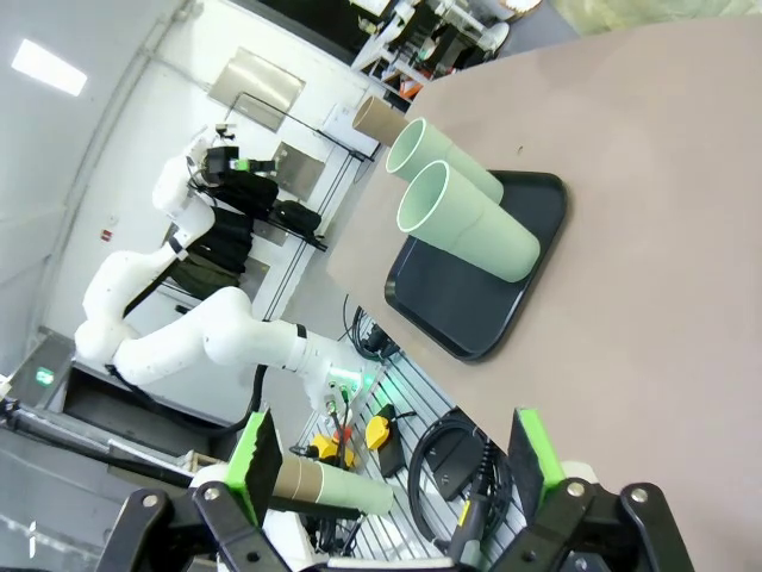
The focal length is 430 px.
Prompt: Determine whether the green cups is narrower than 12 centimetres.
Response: yes

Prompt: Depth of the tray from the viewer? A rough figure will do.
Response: 58 centimetres

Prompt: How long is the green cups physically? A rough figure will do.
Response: 17 centimetres

